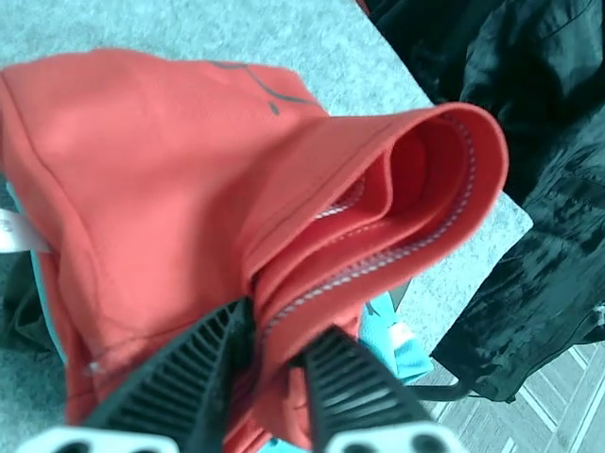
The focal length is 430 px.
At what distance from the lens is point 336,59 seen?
322mm

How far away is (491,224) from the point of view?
1.133 ft

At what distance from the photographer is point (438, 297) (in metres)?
0.31

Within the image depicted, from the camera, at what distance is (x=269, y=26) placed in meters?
0.31

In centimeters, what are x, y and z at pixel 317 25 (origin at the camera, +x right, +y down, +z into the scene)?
(0.6, -15.2, 32.3)

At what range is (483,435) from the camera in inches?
43.26

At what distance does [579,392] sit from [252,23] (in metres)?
1.42

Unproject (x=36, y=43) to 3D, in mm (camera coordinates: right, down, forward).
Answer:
(-154, -104, 240)

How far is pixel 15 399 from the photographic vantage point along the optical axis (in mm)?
204

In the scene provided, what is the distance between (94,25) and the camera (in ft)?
0.84

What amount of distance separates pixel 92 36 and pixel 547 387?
4.516 ft

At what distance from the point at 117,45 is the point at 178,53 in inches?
1.40

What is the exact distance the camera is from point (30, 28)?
0.789 ft

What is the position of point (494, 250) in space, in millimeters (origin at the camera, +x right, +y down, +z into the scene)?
(149, 19, 344)

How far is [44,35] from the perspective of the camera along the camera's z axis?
0.24 m

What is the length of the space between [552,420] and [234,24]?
4.418 feet
